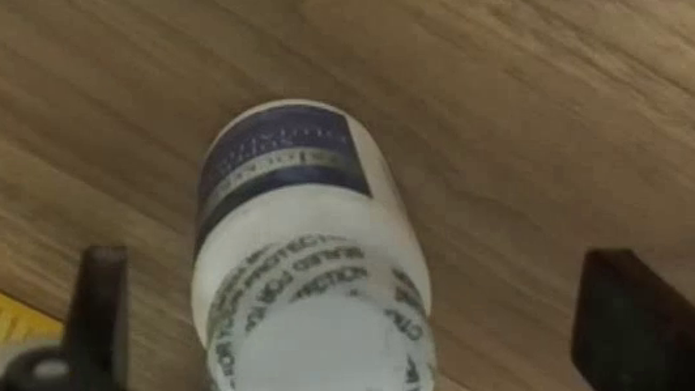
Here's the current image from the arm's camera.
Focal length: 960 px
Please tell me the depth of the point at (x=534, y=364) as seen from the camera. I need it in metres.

About 0.273 metres.

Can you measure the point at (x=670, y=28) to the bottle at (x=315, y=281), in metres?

About 0.121 metres.

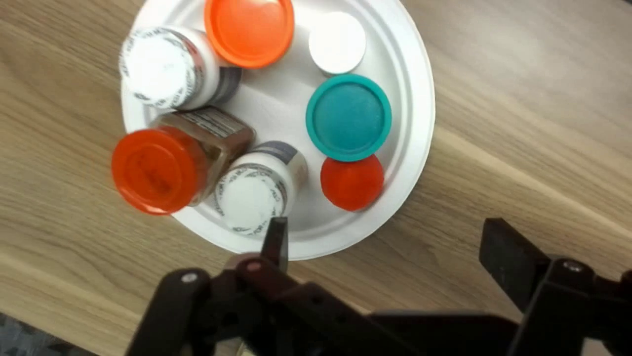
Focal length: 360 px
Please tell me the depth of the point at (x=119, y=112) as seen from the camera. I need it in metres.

About 0.283 metres.

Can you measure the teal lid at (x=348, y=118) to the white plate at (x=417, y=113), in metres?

About 0.057 metres.

